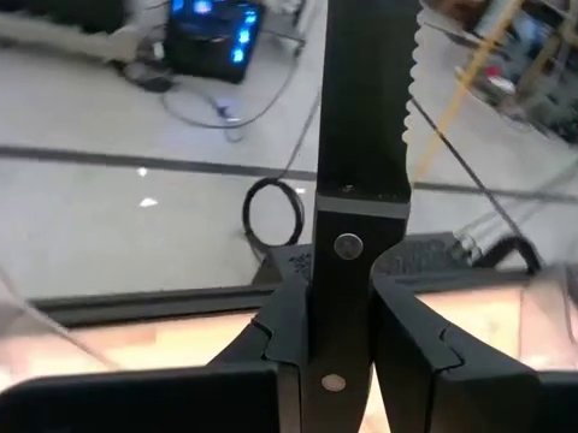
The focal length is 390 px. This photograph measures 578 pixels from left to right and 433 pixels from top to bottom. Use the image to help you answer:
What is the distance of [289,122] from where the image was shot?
92.97 inches

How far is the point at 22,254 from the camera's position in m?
1.224

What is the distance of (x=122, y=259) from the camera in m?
1.334

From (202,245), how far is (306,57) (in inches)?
87.64

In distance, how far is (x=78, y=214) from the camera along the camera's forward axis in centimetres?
139.4

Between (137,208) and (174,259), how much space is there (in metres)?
0.265

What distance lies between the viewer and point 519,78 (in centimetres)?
433.2

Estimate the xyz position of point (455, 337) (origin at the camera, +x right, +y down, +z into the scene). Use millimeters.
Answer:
(30, 21, 68)

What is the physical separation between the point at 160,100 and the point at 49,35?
1.782 feet

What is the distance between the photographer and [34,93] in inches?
68.08

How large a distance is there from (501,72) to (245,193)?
13.548ft

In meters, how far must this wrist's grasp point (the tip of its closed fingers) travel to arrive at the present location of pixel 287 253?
0.719

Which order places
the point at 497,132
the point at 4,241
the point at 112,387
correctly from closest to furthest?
the point at 112,387 → the point at 4,241 → the point at 497,132

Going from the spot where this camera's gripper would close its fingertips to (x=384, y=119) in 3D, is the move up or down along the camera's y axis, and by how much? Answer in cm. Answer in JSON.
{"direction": "up", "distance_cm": 4.0}

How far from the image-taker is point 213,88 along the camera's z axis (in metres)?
2.293

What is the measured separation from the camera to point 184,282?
135.5 centimetres

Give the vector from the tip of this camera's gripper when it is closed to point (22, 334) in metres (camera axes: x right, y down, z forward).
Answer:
(-0.212, 0.068, 0.183)

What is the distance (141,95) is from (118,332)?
1.918 metres

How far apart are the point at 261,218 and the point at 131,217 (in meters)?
0.505

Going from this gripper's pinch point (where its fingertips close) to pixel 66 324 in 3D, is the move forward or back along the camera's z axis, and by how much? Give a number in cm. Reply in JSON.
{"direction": "forward", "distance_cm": 19.5}

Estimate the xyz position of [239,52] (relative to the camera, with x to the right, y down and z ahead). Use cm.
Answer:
(-29.2, -96.4, 230.1)

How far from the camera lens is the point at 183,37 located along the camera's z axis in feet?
7.004

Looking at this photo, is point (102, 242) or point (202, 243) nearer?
point (102, 242)

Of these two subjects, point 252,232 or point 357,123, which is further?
point 252,232

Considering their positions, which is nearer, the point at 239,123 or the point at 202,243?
the point at 202,243

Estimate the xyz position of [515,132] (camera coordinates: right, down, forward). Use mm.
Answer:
(2291, -844, 3843)

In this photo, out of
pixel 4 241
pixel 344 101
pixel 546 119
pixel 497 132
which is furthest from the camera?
pixel 546 119
